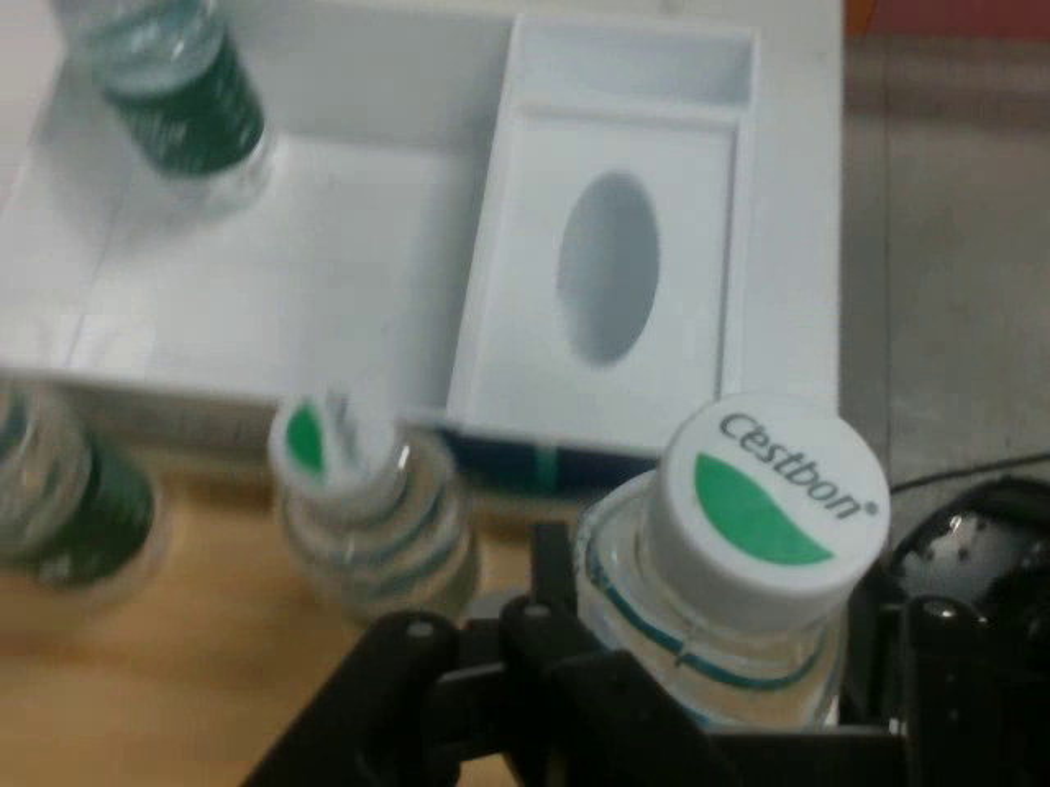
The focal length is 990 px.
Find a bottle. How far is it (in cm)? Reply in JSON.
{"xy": [373, 512], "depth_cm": 25.9}
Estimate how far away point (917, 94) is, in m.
1.21
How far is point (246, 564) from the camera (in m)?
0.42
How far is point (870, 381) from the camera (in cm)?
108.3
